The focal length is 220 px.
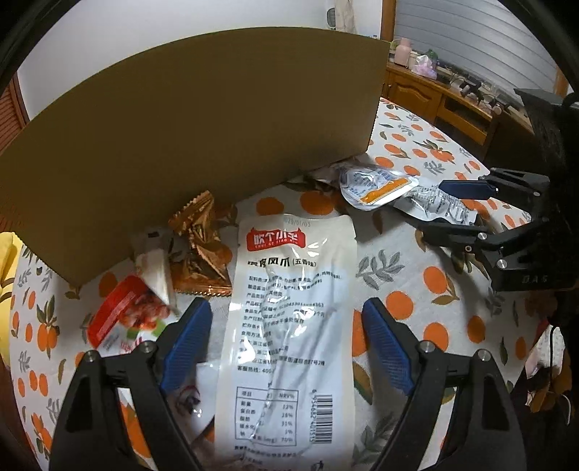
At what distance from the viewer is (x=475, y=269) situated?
13.1 centimetres

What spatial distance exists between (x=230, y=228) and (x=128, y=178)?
0.257 feet

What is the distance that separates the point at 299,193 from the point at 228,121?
0.267 feet

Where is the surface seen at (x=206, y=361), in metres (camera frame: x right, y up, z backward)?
(-0.043, -0.064, -0.100)

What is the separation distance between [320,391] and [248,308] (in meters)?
0.059

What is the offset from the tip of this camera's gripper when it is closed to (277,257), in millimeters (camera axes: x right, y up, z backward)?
(-6, 25, -3)

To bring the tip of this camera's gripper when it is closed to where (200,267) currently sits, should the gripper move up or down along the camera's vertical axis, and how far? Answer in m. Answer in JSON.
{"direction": "up", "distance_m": 0.019}

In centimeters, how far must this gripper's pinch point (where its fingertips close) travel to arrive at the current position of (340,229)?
5.8

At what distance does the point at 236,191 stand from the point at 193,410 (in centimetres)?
14.5

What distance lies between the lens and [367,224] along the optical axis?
155 mm

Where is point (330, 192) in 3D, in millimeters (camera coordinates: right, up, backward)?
(35, 39, -175)

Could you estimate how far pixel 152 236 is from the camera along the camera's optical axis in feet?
0.432

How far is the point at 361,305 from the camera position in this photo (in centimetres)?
12.0

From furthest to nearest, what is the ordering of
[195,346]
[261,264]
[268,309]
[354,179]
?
[354,179] → [261,264] → [268,309] → [195,346]

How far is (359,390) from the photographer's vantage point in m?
0.091

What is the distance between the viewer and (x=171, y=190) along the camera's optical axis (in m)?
0.122

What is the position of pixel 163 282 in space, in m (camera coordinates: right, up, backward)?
(-0.072, -0.024, -0.113)

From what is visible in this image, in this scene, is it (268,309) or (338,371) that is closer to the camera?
(338,371)

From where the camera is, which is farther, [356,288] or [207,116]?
[356,288]

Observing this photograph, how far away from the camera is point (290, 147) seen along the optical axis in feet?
0.506

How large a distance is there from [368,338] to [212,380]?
0.280 feet

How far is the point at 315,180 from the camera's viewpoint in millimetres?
183

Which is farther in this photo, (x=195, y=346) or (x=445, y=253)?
(x=445, y=253)

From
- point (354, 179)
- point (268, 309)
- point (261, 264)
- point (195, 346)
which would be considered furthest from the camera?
point (354, 179)

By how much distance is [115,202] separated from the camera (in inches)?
3.99

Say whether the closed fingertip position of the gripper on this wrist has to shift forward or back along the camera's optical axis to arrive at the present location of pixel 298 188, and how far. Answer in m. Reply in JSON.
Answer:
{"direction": "forward", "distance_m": 0.046}

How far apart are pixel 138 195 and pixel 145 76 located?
2.75 inches
